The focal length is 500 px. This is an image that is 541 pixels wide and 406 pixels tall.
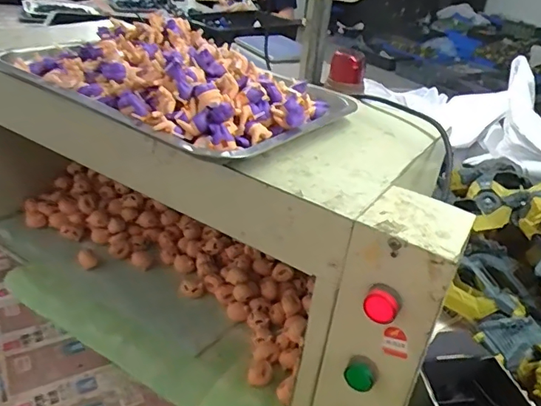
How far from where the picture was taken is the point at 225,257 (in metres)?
0.749

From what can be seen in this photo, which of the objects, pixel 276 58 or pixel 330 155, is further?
pixel 276 58

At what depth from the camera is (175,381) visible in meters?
0.585

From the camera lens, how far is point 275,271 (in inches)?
27.49

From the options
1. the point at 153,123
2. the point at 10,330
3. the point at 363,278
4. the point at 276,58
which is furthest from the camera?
the point at 276,58

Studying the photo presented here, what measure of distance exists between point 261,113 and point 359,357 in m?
0.243

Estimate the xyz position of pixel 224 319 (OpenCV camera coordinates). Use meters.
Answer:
(-0.060, 0.152, 0.665)

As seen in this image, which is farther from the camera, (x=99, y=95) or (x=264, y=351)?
(x=264, y=351)

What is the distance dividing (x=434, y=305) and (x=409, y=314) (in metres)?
0.026

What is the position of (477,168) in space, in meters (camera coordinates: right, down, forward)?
(0.368, -0.061, 0.866)

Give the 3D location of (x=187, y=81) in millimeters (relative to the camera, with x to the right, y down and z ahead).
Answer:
(-79, -115, 481)

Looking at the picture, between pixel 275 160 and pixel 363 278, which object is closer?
pixel 363 278

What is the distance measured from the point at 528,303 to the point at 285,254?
0.430 metres

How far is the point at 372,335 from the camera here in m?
0.428

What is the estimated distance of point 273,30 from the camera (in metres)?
2.357

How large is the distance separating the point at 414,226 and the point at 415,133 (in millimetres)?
204

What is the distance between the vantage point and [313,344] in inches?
18.46

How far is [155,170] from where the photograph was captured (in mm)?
505

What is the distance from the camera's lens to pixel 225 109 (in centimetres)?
45.7

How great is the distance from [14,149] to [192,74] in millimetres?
470

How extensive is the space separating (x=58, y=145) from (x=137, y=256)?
0.241 metres

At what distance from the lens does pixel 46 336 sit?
63.3 centimetres

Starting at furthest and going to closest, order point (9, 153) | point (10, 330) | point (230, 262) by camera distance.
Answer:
point (9, 153), point (230, 262), point (10, 330)
